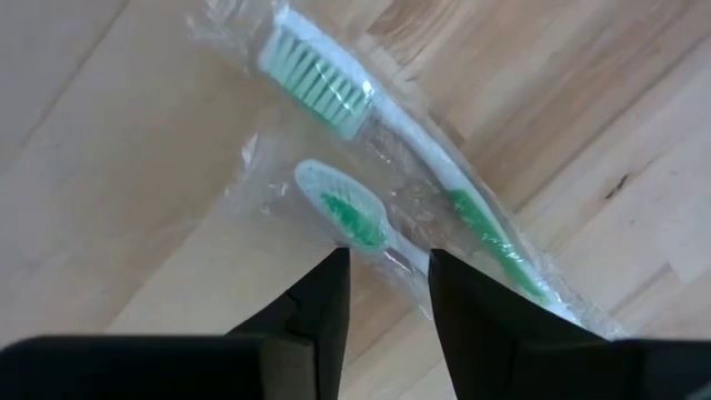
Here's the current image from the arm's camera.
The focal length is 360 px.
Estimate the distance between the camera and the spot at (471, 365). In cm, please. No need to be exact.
7 centimeters, roughly.

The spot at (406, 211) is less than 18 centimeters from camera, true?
yes

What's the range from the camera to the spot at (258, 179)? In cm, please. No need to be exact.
Close to 10 centimeters.

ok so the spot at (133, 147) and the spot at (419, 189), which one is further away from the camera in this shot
The farther one is the spot at (419, 189).

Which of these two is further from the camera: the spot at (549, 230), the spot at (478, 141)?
The farther one is the spot at (549, 230).

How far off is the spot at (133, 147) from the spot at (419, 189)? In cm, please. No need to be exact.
About 8 centimeters apart.

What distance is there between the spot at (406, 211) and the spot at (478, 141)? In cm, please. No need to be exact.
I'd say 3 centimeters.

